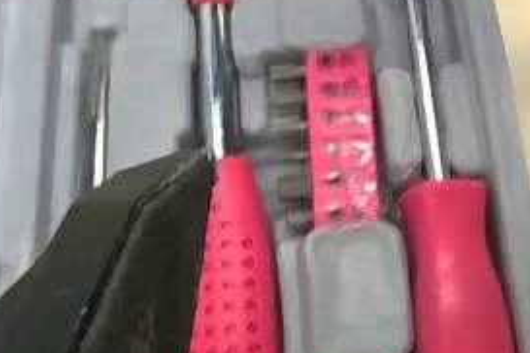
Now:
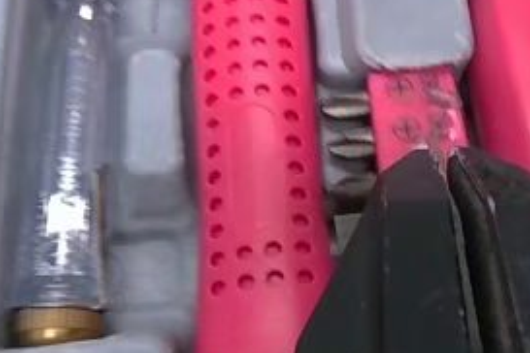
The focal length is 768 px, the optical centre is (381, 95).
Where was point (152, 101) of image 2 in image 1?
out of view
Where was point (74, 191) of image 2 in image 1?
out of view
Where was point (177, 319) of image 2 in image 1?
out of view
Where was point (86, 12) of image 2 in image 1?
hidden
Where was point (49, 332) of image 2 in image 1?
out of view
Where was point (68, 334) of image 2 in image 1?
out of view
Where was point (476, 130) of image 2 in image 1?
out of view
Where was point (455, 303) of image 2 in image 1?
on the gripper
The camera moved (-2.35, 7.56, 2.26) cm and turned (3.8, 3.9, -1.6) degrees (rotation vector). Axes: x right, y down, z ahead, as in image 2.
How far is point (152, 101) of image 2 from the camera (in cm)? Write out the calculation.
In image 1: out of view, so can't triangulate
Depth: about 13.6 cm
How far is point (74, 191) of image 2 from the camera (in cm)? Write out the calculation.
In image 1: out of view, so can't triangulate
Depth: about 12.5 cm
